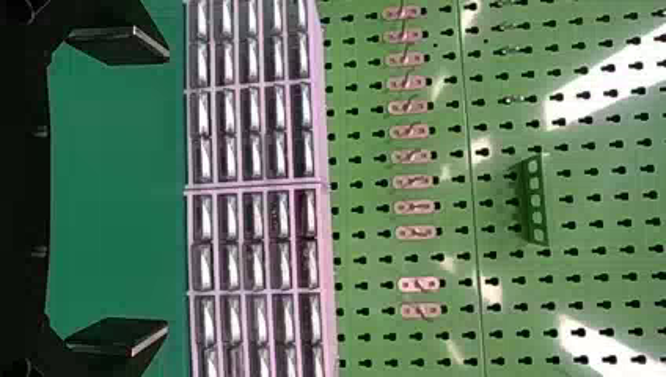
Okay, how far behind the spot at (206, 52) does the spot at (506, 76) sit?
Around 0.110 m
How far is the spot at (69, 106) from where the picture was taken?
Around 0.341 m
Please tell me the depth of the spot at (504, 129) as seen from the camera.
Around 0.657 m
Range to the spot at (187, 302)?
Around 0.540 m
